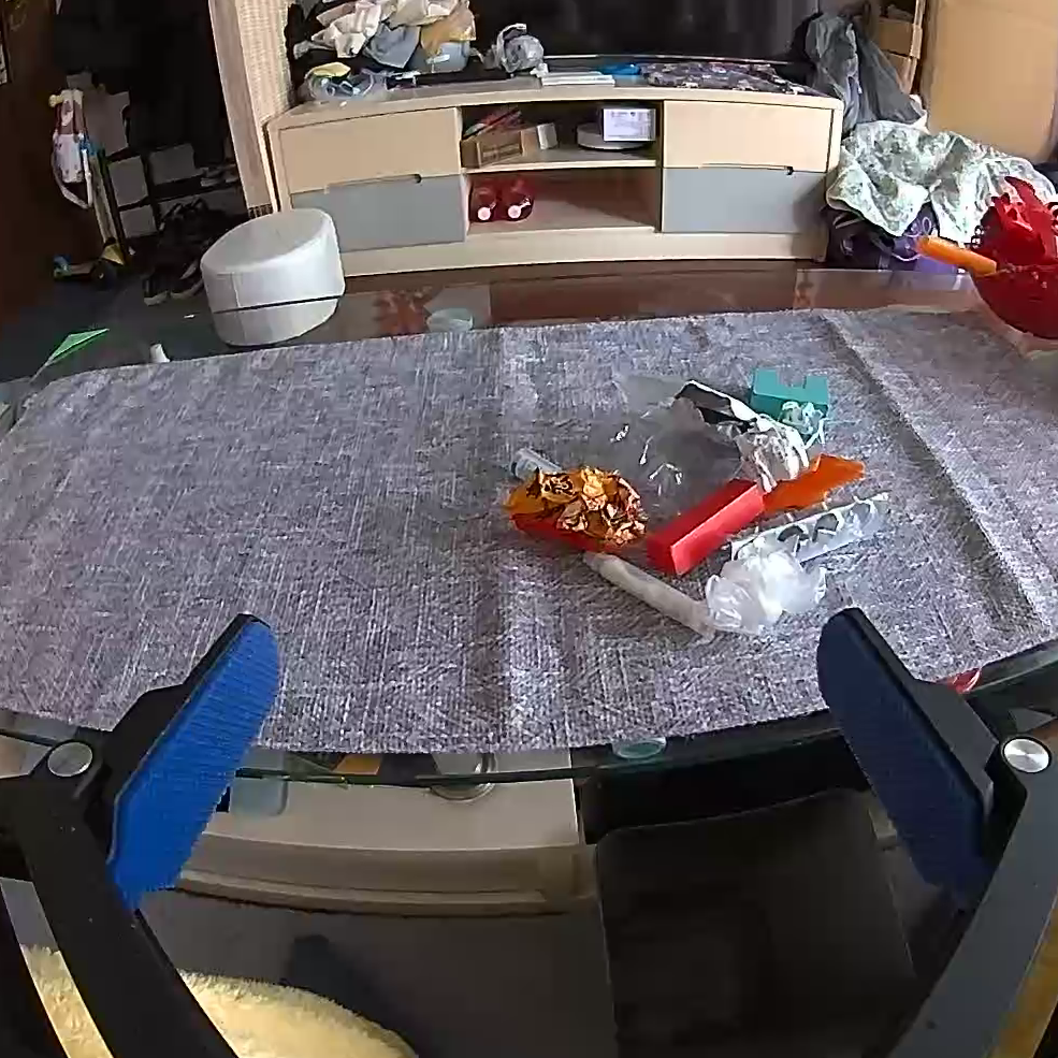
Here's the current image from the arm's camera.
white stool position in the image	(274, 273)
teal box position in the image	(790, 391)
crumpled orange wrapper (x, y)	(580, 506)
